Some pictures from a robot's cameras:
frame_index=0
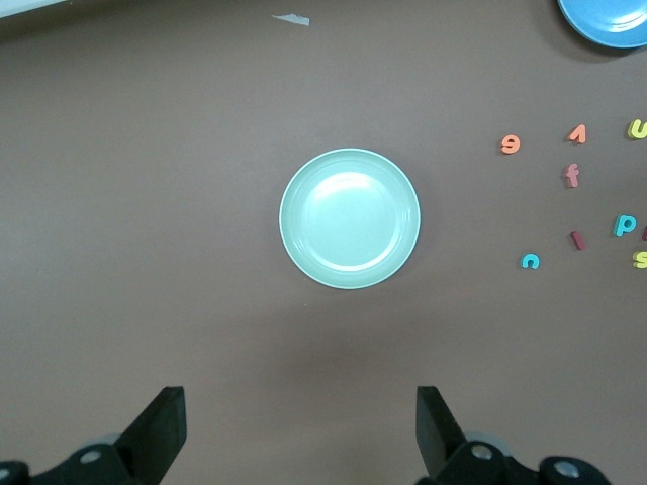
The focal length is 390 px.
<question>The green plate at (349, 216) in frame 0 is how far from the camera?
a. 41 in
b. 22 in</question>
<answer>b</answer>
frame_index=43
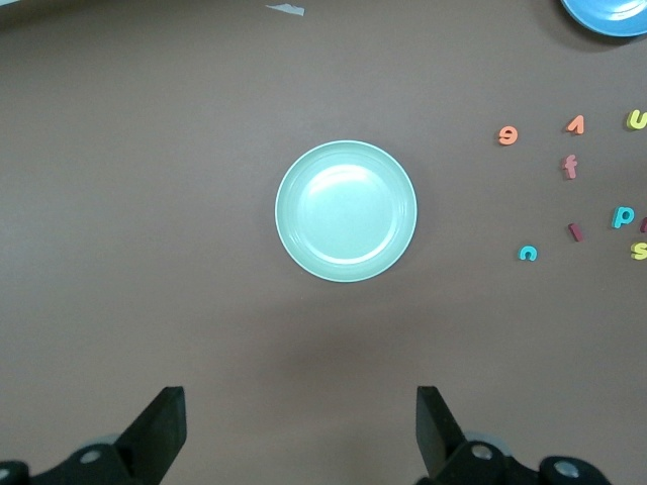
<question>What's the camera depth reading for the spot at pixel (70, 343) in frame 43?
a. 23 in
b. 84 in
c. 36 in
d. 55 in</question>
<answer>a</answer>
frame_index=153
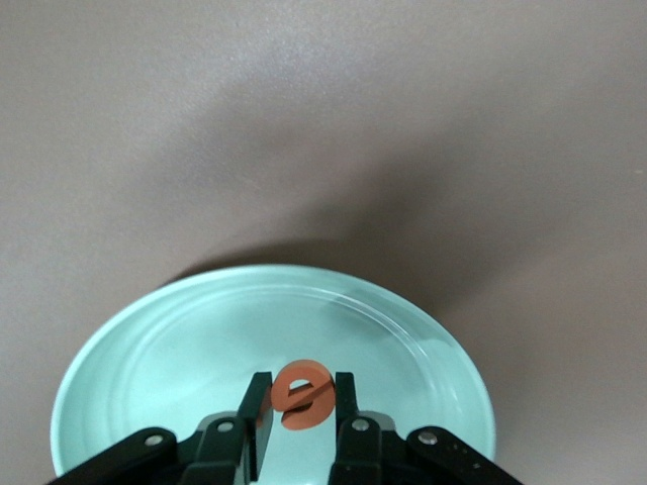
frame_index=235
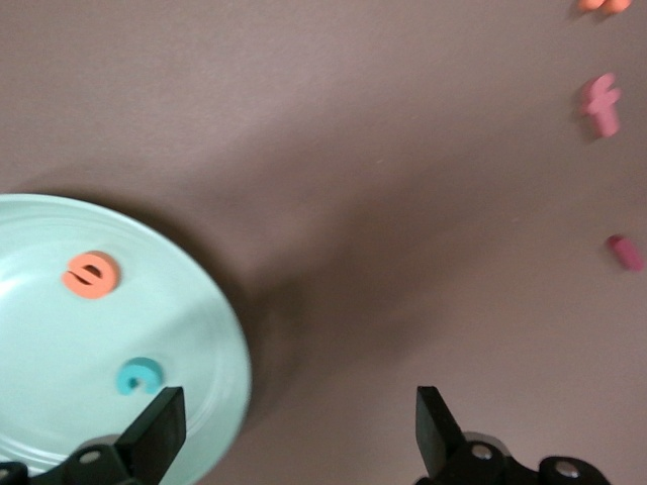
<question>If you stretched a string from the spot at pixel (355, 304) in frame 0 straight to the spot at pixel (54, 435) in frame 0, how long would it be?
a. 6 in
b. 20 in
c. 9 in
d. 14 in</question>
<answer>b</answer>
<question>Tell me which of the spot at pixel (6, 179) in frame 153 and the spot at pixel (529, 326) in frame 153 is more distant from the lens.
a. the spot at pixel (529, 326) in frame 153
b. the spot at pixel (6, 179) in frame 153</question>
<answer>a</answer>
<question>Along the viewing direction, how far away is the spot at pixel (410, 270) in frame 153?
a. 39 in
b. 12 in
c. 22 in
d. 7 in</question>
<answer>d</answer>
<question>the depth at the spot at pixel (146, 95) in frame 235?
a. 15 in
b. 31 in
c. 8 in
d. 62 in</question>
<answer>c</answer>
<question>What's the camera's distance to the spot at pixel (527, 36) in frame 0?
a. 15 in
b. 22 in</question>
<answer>b</answer>
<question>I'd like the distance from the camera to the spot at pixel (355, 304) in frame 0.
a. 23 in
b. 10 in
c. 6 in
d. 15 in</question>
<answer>a</answer>
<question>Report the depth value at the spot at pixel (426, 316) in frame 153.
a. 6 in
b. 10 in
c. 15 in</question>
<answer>a</answer>
